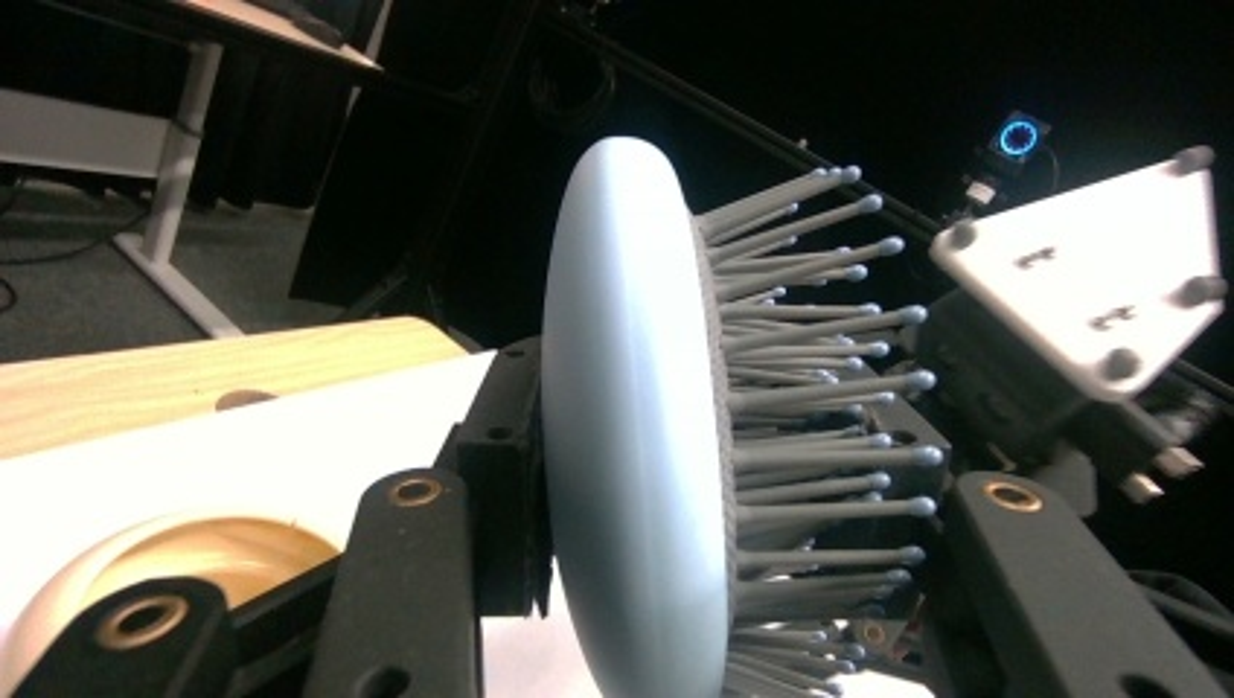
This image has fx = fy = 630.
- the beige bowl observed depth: 22.3 cm
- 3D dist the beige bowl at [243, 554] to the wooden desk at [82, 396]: 24.5 cm
